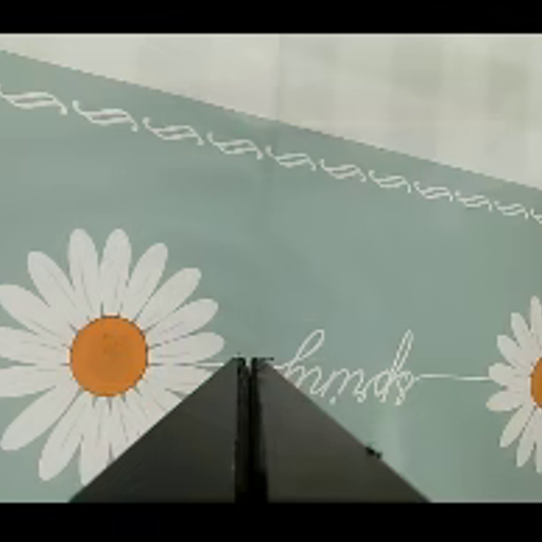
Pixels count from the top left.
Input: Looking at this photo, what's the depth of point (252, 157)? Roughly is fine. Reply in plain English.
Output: The photo places point (252, 157) at a depth of 14 inches.
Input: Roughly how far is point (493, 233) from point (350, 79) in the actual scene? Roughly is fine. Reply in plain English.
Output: A straight line from point (493, 233) to point (350, 79) would be 6 inches long.
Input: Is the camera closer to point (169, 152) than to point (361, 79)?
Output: Yes.
